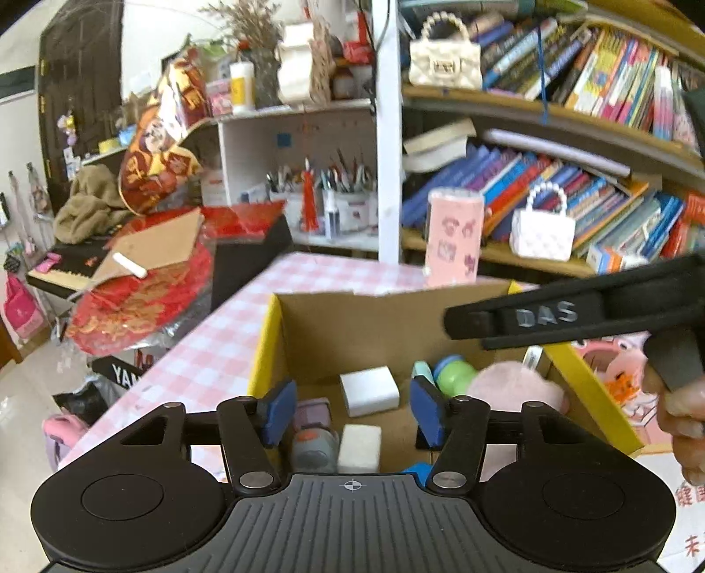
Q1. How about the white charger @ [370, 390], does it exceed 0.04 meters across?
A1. yes

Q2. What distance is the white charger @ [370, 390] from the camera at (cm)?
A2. About 30.5 centimeters.

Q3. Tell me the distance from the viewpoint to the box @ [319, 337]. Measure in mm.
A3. 312 millimeters from the camera.

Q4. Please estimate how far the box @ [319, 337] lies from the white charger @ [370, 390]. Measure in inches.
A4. Close to 2.8 inches.

